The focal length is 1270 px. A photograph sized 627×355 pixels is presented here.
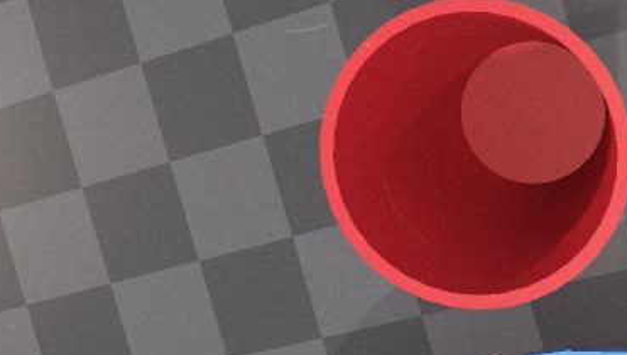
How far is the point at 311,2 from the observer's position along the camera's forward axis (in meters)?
0.373

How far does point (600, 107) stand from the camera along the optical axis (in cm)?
34.9

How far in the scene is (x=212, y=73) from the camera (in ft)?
1.266

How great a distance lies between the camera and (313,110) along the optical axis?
37.8 cm

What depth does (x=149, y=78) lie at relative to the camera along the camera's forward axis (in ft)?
1.287

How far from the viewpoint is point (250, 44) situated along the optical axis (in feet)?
1.250

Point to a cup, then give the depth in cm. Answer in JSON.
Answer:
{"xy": [475, 152], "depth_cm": 36.1}
